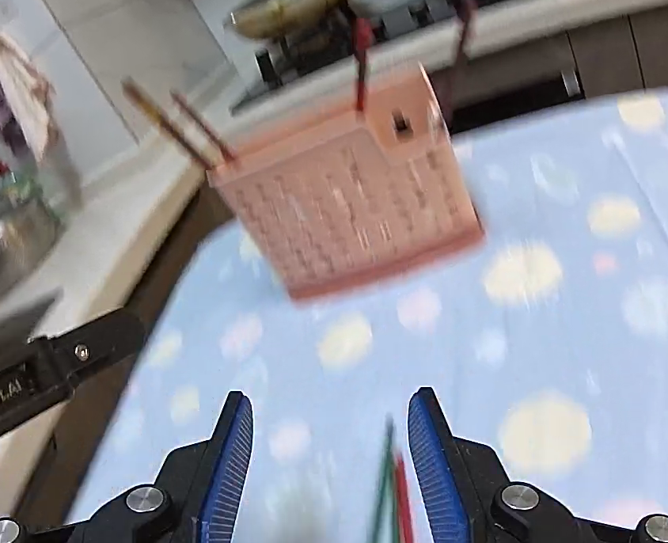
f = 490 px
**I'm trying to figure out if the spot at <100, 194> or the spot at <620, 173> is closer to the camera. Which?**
the spot at <620, 173>

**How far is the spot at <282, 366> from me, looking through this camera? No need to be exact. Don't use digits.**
three hundred ninety-five millimetres

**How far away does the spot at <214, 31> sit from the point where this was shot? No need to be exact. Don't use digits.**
one thousand three hundred millimetres

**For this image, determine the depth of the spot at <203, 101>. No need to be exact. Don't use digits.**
one thousand one hundred fifty millimetres

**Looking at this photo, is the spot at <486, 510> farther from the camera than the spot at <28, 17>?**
no

